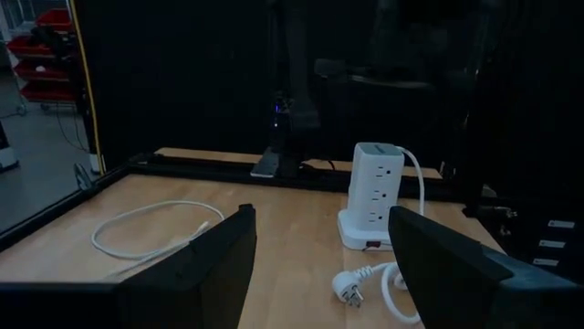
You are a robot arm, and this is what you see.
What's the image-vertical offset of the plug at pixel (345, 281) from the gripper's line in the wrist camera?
0.188 m down

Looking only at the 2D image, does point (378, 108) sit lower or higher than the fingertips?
higher

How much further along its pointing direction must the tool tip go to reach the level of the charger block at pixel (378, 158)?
about 0.290 m

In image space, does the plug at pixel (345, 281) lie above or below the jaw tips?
below

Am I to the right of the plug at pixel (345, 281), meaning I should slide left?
no

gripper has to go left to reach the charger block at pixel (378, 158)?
no

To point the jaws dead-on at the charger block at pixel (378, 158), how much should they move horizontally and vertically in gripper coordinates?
0.104 m right, 0.072 m down

